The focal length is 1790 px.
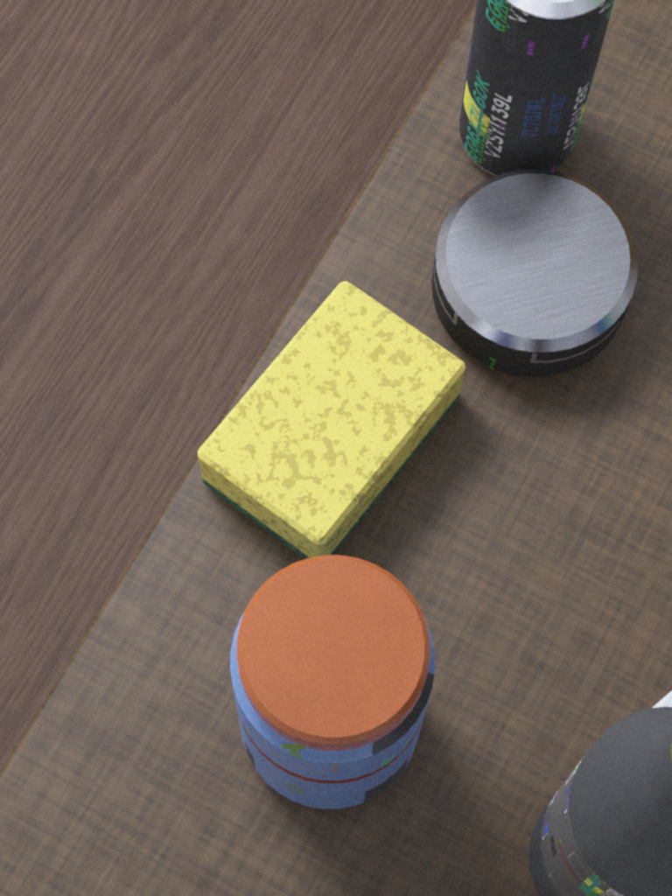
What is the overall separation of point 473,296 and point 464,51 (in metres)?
0.145

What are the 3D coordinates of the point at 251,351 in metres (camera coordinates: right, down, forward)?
(-0.069, -0.079, 1.467)

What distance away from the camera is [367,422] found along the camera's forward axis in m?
0.720

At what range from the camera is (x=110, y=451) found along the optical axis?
143.5 centimetres

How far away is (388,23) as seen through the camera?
5.179 ft

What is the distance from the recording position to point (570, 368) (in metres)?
0.760

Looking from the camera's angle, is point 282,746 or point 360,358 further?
point 360,358

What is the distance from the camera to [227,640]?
72.4 cm

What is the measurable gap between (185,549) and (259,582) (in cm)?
3.4

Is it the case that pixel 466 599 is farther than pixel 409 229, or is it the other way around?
pixel 409 229

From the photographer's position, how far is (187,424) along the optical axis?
1.444 metres

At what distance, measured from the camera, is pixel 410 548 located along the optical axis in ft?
2.422

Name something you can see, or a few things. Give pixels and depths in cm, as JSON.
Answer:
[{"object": "can", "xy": [533, 273], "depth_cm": 74.4}]

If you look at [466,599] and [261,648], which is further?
[466,599]

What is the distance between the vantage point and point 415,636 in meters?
0.599

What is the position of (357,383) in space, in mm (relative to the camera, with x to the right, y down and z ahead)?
(9, -26, 726)

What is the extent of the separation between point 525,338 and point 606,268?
4.7cm

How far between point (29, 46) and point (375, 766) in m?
1.081
